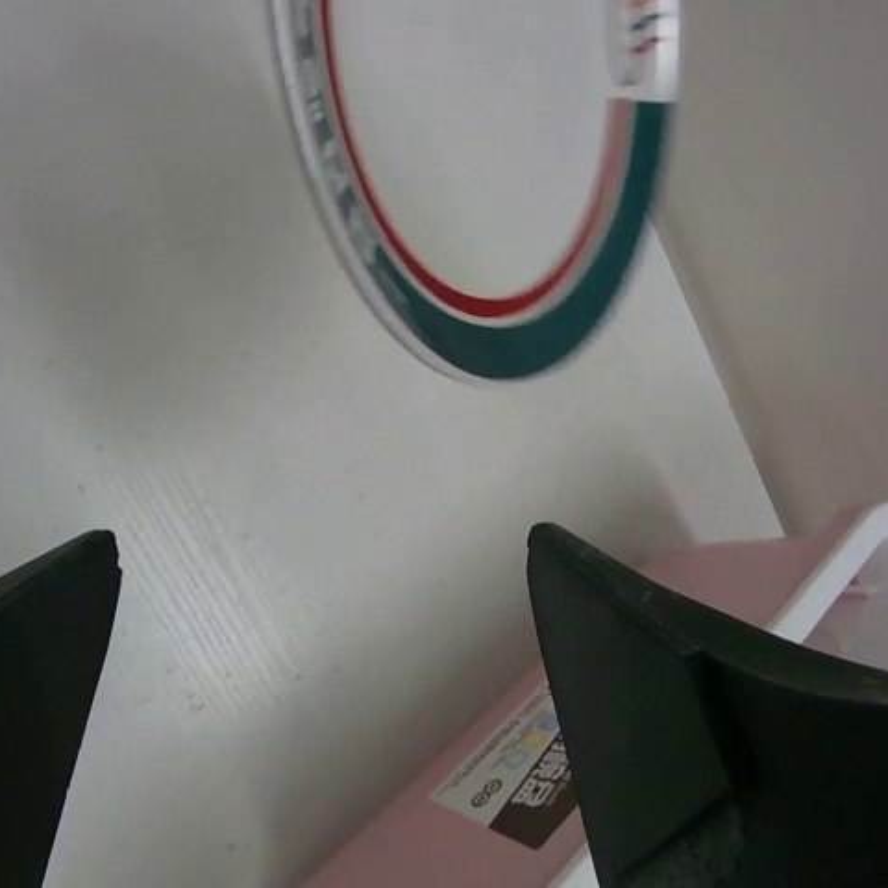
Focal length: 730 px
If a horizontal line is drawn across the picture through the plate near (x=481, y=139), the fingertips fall below it.
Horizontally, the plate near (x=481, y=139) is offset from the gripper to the right.
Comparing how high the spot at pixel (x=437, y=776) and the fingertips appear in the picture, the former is lower.
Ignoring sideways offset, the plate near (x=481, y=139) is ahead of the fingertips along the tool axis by 11 cm.
